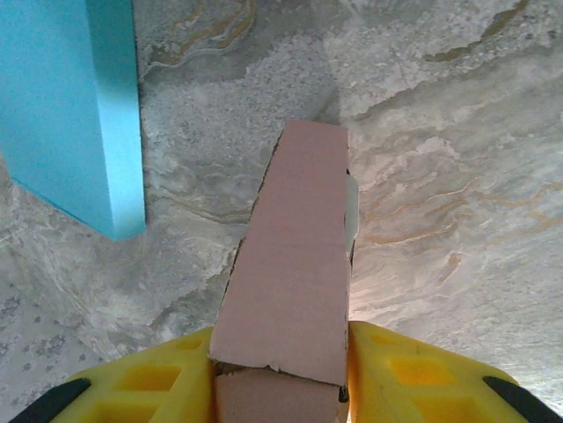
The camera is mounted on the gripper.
I want to know how far the spot at pixel (101, 181) is from the camera. Answer in inches. Digits only.
9.9
Give me the range from the camera to the spot at pixel (145, 265). Answer in inches. Digits only.
14.1
Guess how far the spot at pixel (235, 246) is from the lens. Answer in inches. Digits only.
10.7
Looking at this photo, what's the depth of the spot at pixel (537, 174)? Answer in inches. Digits only.
5.8
Does the spot at pixel (76, 119) lie beyond 4in of the camera?
Yep.
How far away does the spot at pixel (227, 14) sit from the point where this was shot? Answer in inches. Digits only.
6.8
Please determine how far apart the spot at pixel (537, 174) and the spot at pixel (235, 246) are. Answer in inches. Digits only.
7.8
